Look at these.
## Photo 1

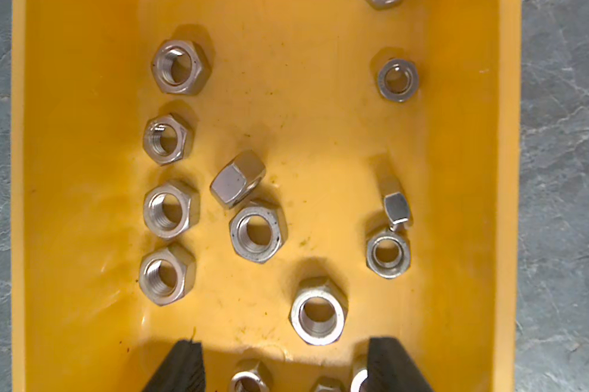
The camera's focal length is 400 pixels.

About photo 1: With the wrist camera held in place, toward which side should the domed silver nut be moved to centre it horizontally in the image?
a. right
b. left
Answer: a
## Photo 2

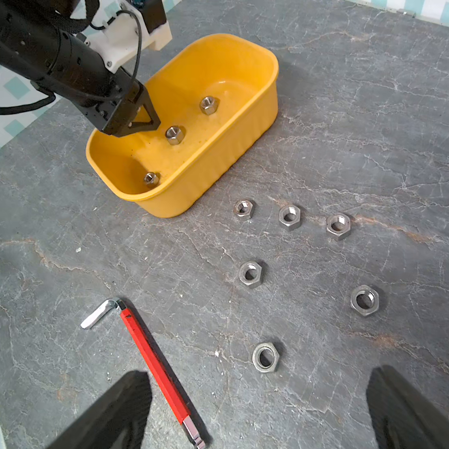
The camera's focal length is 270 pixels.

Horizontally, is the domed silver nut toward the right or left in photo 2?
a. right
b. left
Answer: a
